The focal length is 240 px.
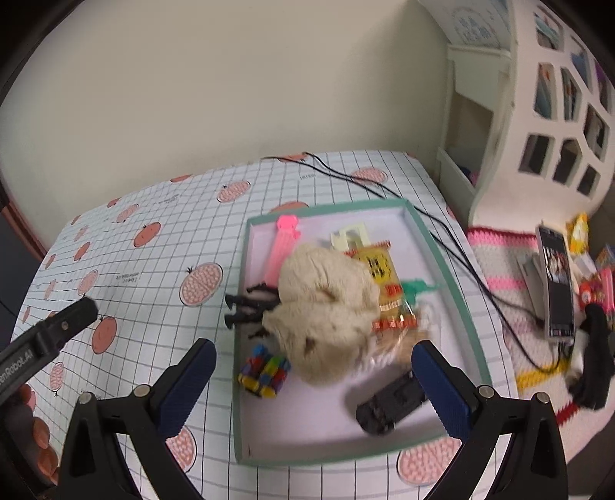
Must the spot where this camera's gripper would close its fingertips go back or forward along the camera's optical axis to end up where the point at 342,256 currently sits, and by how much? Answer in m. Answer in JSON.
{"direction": "forward", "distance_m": 0.061}

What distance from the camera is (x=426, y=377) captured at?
0.086 metres

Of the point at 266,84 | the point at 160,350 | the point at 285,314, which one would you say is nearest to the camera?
the point at 285,314

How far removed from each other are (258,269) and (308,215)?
10.0cm

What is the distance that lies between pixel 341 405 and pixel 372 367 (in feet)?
0.149

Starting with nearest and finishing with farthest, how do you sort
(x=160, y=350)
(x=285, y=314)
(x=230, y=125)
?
1. (x=285, y=314)
2. (x=160, y=350)
3. (x=230, y=125)

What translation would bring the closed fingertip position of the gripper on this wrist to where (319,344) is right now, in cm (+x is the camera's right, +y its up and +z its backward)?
(0.5, -1.7, -3.9)

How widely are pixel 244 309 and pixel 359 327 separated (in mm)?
121

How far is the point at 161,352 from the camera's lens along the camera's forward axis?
0.774ft

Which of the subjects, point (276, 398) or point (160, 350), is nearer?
point (276, 398)

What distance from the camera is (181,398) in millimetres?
69

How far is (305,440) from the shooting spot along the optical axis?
0.172 m

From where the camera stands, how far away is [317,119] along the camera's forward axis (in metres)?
0.455

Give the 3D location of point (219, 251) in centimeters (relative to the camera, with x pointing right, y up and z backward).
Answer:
(-13.4, 2.8, -32.6)

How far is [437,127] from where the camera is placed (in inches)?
17.15

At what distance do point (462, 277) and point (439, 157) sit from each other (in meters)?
0.387

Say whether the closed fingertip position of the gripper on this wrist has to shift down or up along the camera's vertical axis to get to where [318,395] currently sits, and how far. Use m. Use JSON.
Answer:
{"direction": "down", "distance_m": 0.078}

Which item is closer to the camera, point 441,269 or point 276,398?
point 276,398

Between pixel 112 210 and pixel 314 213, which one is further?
pixel 112 210

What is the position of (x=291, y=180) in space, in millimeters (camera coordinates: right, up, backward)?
(-38, 170, -420)

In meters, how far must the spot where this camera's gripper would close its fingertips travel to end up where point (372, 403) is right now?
0.094

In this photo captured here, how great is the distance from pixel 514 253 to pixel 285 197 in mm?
398

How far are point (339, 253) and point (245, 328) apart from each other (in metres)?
0.122

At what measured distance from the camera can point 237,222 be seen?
0.361m

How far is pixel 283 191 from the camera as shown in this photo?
0.399 metres

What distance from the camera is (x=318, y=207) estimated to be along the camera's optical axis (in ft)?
1.029

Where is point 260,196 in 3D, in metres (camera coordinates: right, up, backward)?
(-0.090, 0.132, -0.397)
